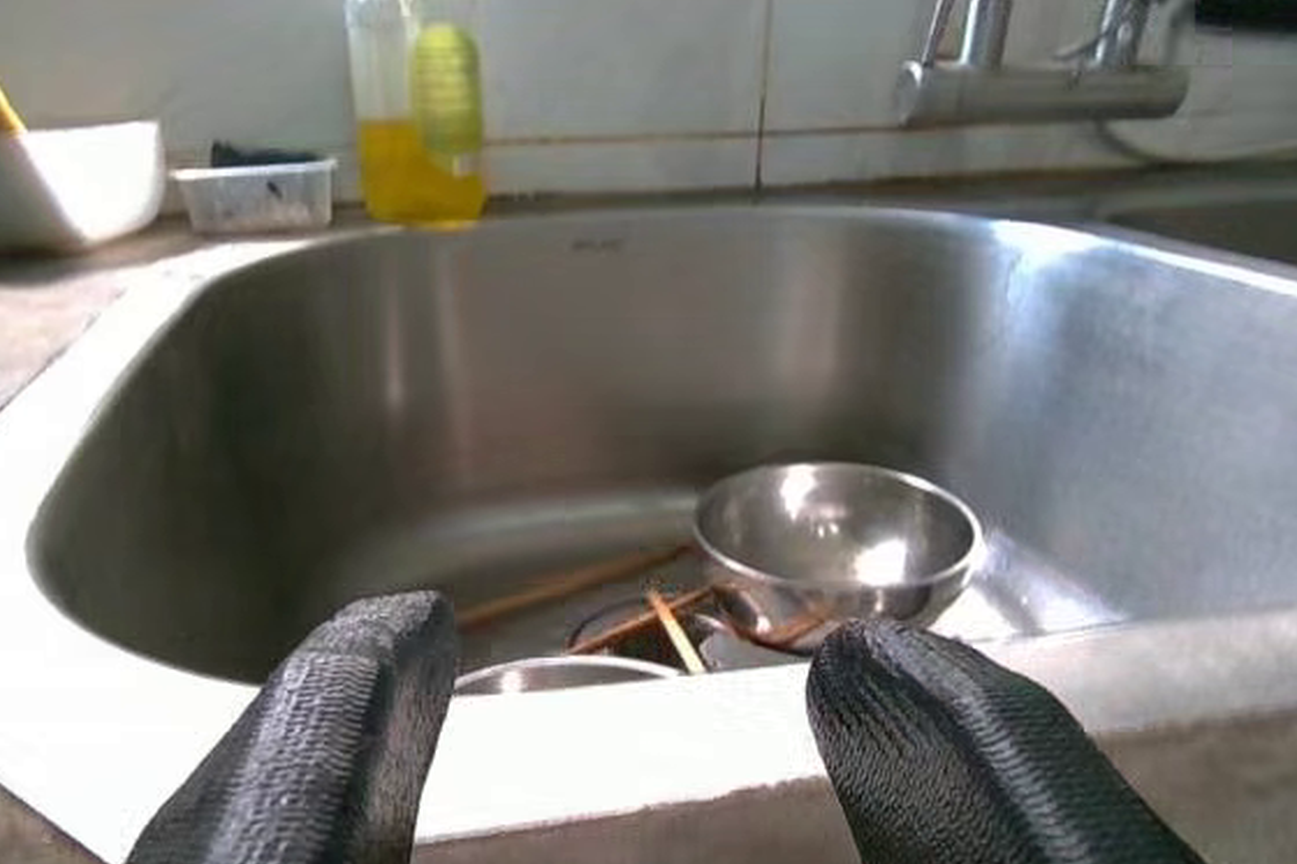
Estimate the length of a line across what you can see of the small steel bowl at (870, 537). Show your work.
Physical size ≈ 14.6 cm
Opposite edges: (708, 578), (971, 513)
Size in pixels = √((971 − 708)² + (578 − 513)²) = 271 px
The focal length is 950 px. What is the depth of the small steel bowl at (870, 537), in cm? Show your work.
Distance = focal length × physical size / size in pixels = 950 × 14.6 / 271 = 51.2 cm
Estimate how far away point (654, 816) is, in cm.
11.4
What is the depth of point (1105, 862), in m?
0.061
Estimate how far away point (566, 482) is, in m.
0.605
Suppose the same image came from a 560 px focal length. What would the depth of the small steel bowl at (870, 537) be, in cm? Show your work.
Distance = focal length × physical size / size in pixels = 560 × 14.6 / 271 = 30.2 cm
